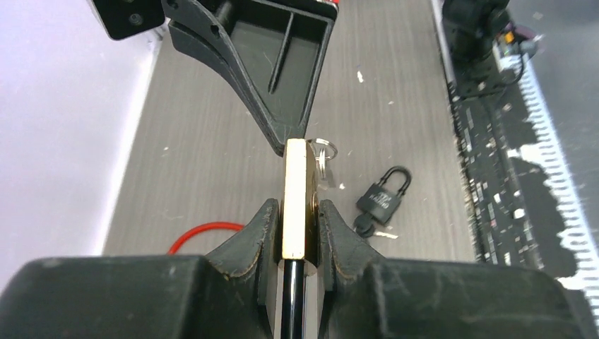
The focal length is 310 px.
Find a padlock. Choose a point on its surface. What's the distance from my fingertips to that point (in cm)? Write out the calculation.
Where the fingertips would meet: pixel (294, 208), depth ≈ 14.9 cm
Padlock: pixel (379, 203), depth ≈ 47.5 cm
Ahead = object depth − fingertip depth = 47.5 − 14.9 = 32.6 cm
Right of the fingertips ≈ 12.8 cm
Down from the fingertips ≈ 3.1 cm
Total distance = √(ahead² + right² + down²) = √(32.6² + 12.8² + 3.1²) = 35.2 cm
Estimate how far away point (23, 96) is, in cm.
54.9
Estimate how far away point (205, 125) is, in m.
0.690
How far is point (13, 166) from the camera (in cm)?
52.4
